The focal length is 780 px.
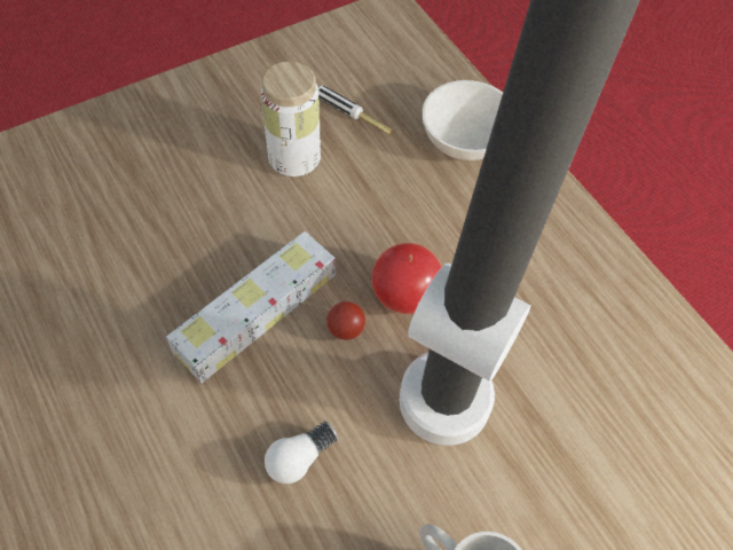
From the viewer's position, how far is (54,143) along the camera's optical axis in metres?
1.004

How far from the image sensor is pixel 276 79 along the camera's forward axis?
884 mm

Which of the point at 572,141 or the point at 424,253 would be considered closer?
the point at 572,141

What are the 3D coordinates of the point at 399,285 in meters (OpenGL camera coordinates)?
(0.035, -0.012, -0.835)

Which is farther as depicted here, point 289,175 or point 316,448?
point 289,175

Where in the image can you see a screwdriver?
(348,108)

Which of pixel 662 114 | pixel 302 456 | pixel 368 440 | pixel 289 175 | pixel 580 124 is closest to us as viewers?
pixel 580 124

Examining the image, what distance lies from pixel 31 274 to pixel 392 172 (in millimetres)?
450

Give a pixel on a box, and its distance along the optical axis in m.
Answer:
(251, 306), 0.844 m

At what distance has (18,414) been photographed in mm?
814

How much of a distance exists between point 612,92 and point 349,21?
114.7 cm

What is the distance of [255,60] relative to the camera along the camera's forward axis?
3.590 feet

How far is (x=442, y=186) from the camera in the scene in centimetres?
98.8

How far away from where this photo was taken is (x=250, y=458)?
0.797 meters

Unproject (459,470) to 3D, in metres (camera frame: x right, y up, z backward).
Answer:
(0.095, -0.199, -0.797)

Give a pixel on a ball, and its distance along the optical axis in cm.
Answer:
[346,320], 83.8 cm

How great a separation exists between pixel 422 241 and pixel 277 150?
0.206 metres

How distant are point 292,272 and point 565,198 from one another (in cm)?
36.4

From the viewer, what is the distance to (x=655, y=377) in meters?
0.859

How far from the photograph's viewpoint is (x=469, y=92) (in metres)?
1.030

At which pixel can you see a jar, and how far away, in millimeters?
(291, 118), 892 millimeters
